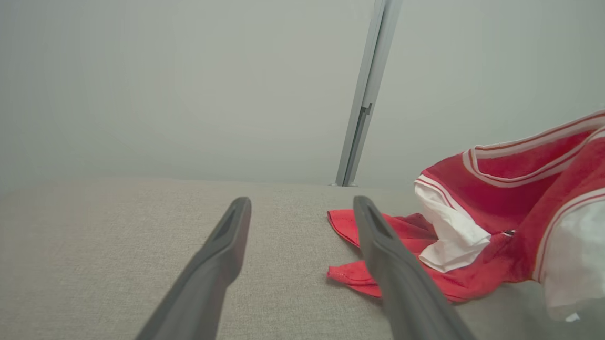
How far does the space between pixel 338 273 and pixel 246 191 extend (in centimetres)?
22.7

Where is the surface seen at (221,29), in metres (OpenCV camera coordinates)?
(-0.183, -0.319, 0.590)

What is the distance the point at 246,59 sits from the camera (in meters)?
0.628

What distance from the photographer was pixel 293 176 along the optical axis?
788mm

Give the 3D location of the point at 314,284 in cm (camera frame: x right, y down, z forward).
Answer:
(1.2, 11.5, 26.3)

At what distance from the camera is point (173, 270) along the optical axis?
255 mm

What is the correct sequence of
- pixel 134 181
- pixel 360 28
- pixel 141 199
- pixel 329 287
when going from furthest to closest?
pixel 360 28
pixel 134 181
pixel 141 199
pixel 329 287

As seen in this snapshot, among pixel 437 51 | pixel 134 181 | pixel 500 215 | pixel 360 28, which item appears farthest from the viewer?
pixel 437 51

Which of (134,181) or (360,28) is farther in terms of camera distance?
(360,28)

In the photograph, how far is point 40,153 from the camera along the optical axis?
0.604 m

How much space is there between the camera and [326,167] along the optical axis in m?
0.803

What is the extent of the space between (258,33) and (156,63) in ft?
0.789

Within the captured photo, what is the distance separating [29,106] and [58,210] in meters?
0.422

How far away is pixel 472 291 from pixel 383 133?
1.963ft

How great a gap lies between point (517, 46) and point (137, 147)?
1.111 meters

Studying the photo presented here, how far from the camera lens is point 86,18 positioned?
1.694 ft

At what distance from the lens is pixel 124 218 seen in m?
0.323

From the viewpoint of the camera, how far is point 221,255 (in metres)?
0.078

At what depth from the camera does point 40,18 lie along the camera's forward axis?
49.4 centimetres

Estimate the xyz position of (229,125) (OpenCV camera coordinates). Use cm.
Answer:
(-19.0, -11.5, 68.4)

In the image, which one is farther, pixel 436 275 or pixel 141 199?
pixel 141 199

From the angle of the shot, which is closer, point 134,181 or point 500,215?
point 500,215

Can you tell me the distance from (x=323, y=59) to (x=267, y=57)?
5.63 inches
